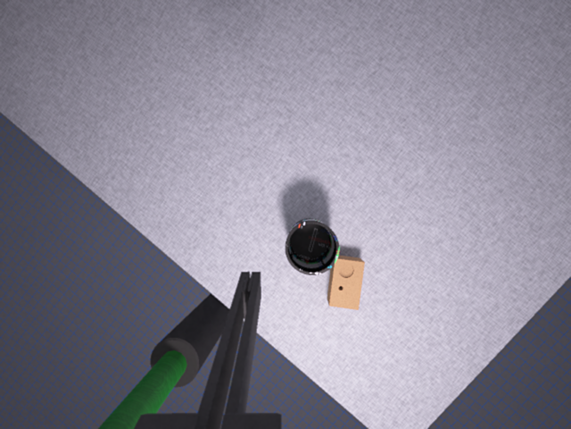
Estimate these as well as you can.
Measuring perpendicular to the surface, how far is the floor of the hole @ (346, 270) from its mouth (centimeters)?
0.4 centimeters
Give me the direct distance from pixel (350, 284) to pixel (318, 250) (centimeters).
7.6 centimeters
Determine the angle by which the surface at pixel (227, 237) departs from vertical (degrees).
90°
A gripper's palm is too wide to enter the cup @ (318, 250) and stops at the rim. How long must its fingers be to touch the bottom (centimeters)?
9.0 centimeters
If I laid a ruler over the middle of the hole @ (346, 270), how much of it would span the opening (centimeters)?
2.4 centimeters
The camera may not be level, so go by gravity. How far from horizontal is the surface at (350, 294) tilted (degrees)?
0°
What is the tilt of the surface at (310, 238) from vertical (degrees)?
90°
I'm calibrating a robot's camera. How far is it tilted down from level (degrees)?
86°
